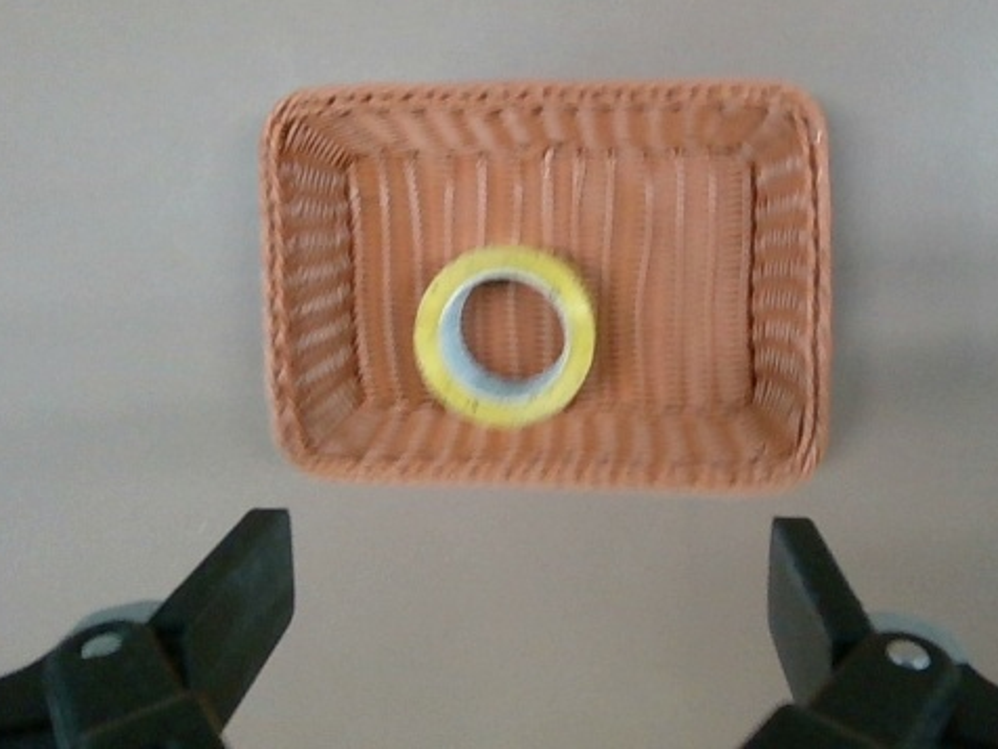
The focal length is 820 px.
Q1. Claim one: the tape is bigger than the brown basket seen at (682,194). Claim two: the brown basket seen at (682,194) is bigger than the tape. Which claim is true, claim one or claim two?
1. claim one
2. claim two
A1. 2.

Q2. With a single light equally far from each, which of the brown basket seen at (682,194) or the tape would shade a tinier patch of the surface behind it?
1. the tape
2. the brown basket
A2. 1.

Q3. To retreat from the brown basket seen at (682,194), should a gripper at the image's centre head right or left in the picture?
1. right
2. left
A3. 2.

